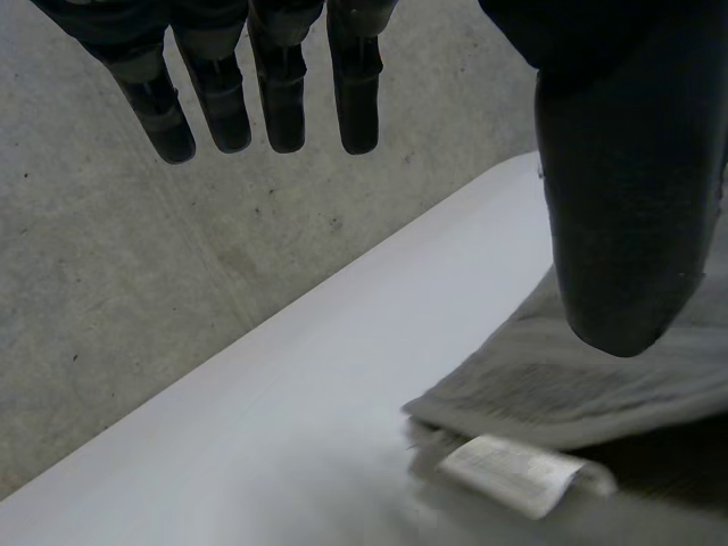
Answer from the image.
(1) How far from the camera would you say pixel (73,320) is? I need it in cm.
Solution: around 55.5 centimeters
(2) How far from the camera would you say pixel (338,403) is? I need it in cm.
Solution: around 37.4 centimeters
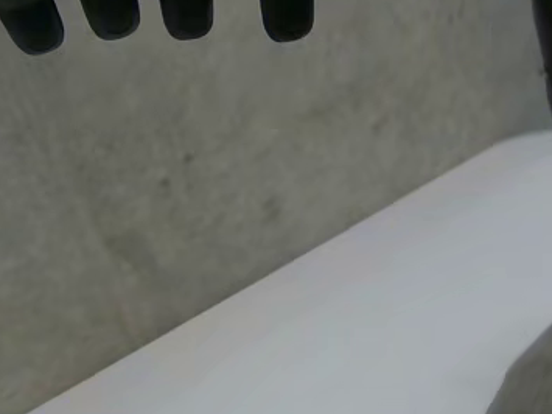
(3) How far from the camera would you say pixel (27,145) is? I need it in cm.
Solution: around 61.7 centimeters
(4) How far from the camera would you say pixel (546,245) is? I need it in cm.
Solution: around 54.0 centimeters
